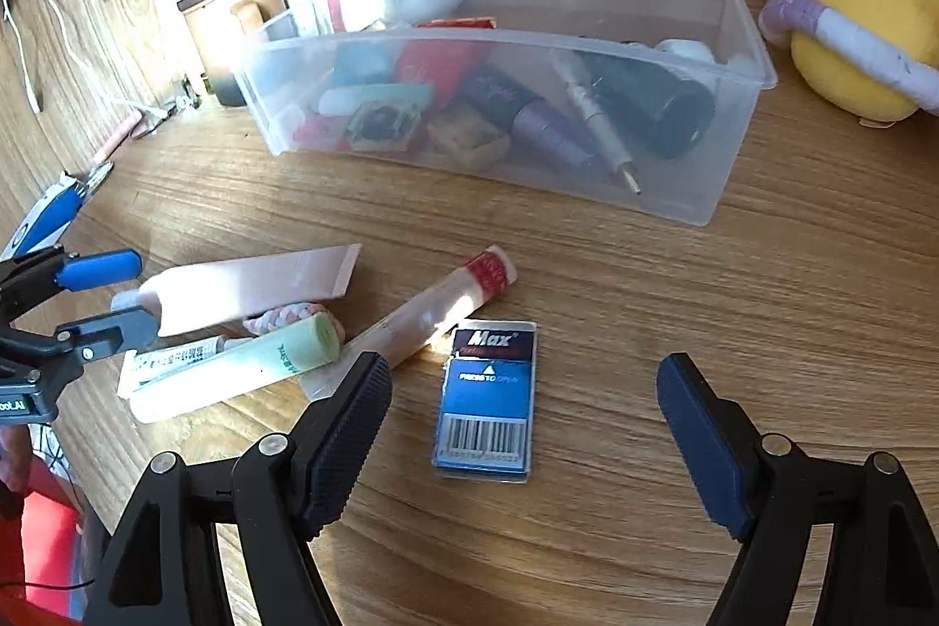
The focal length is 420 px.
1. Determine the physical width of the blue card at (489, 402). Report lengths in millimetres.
28 mm.
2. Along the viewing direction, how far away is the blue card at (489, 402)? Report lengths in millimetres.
118 mm.
